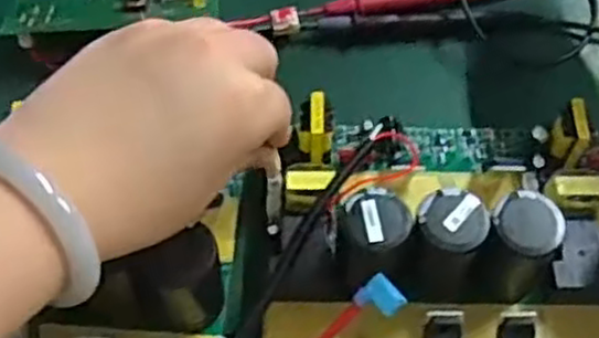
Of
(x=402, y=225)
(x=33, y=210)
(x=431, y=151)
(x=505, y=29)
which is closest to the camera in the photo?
(x=33, y=210)

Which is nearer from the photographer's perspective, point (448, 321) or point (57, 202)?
point (57, 202)

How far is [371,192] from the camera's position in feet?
1.06

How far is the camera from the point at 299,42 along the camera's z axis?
42.1 cm

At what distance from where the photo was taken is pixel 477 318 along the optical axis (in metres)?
0.35

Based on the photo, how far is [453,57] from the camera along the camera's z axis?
422 mm

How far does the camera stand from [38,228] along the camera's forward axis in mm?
240

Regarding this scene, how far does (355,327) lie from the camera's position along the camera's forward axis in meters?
0.35

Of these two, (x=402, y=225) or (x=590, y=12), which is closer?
(x=402, y=225)

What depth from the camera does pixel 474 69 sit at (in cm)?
41.9

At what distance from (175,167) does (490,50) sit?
0.730ft

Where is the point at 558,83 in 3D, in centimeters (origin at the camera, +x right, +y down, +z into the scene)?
(13.7, -4.5, 41.5)

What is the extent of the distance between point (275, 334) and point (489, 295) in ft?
0.31

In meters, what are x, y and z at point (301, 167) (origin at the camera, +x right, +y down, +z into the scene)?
(0.001, -0.001, 0.366)

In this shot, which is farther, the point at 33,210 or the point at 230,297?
the point at 230,297

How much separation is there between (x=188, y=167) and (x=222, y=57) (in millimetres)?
41

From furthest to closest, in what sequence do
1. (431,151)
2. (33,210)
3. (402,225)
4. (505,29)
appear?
1. (505,29)
2. (431,151)
3. (402,225)
4. (33,210)

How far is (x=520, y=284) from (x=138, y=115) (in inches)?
7.36

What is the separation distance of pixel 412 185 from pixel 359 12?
10.3 cm

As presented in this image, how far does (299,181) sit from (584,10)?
203mm

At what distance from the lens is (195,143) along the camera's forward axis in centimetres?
26.7

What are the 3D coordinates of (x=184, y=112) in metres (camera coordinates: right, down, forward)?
(-0.038, -0.019, 0.264)

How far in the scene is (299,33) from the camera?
1.389 feet
